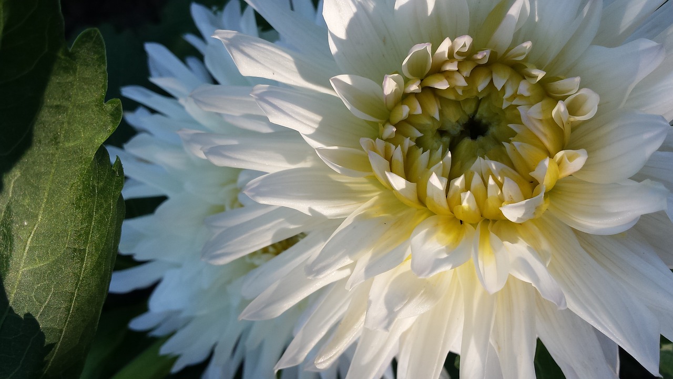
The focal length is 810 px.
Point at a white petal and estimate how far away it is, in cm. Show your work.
Location: (601, 297)
Edge pixels: (539, 223), (658, 371)
Span in pixels = √((658 - 539)² + (371 - 223)²) = 190 px
True span ≈ 4.0 cm
Distance from the camera = focal length · true span / span in pixels = 810 · 4.0 / 190 = 17.1 cm
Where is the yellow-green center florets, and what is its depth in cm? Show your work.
Location: (477, 131)
Edge pixels: (362, 141), (594, 112)
Span in pixels = √((594 - 362)² + (141 - 112)²) = 234 px
True span ≈ 5.3 cm
Distance from the camera = focal length · true span / span in pixels = 810 · 5.3 / 234 = 18.3 cm
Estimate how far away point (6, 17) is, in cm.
16.9
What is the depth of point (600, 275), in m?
0.175
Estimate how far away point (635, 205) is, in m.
0.163
